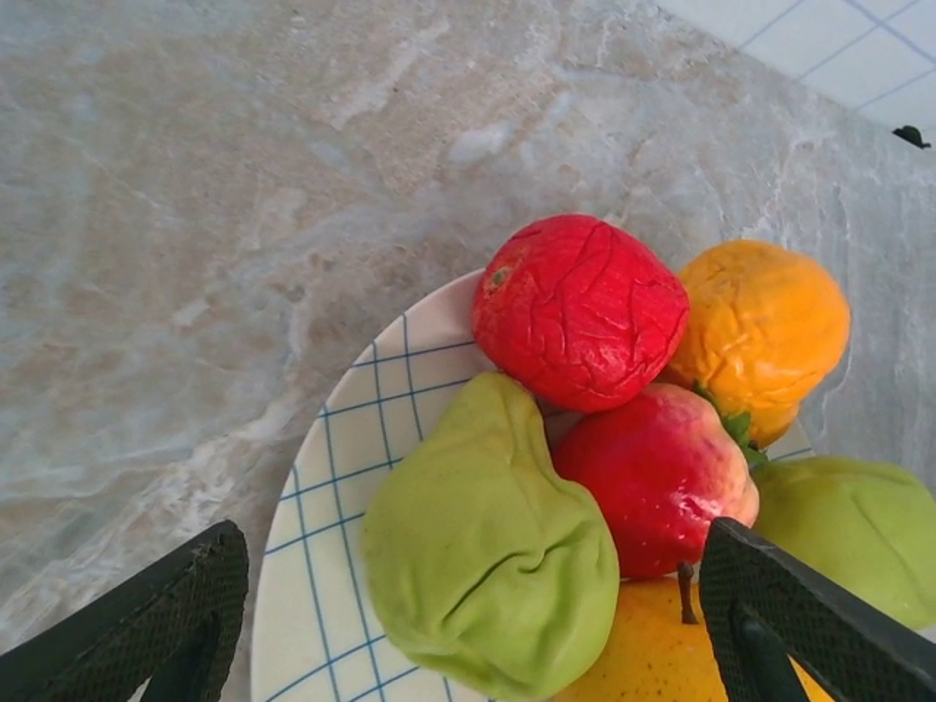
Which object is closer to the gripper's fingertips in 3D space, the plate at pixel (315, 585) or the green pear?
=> The green pear
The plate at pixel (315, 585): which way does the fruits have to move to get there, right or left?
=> Left
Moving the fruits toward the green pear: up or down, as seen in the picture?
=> Down
